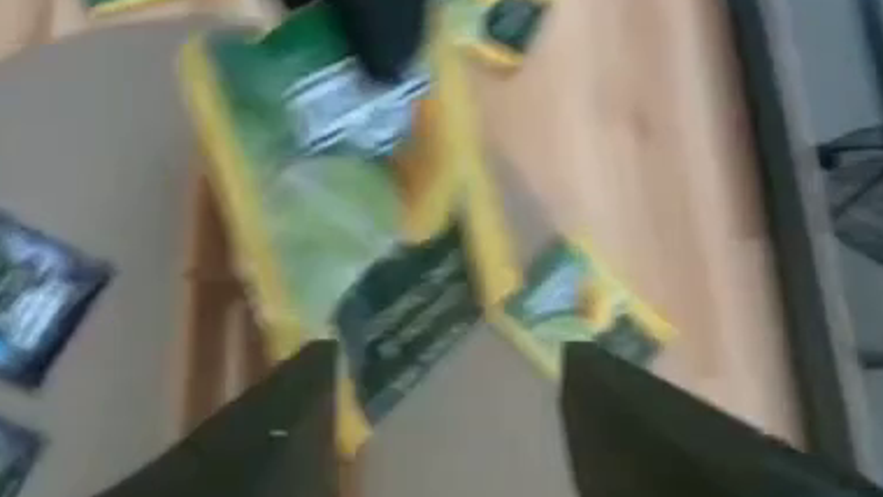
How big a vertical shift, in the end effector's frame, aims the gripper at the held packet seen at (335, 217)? Up by 1.4 cm
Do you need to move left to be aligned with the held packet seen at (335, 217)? Yes
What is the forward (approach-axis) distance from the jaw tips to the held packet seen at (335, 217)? 2.6 cm
